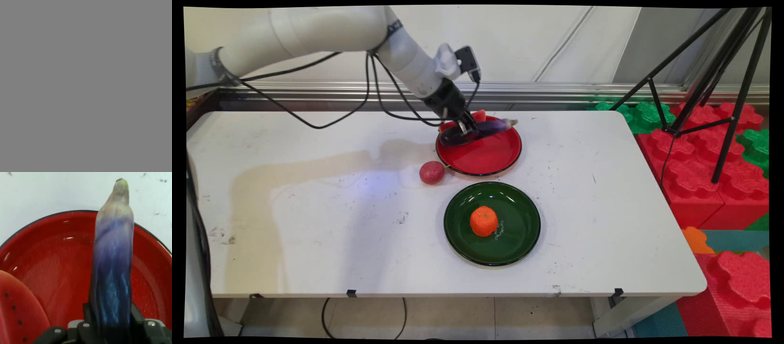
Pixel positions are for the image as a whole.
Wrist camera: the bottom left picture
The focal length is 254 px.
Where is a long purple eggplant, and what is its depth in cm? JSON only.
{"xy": [113, 269], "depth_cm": 15.3}
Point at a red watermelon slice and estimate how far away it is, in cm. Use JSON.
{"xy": [12, 315], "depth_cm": 25.9}
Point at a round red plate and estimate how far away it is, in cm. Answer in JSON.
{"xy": [63, 255], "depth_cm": 33.5}
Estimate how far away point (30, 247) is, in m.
0.332
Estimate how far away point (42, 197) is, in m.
0.368
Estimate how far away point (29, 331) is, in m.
0.268
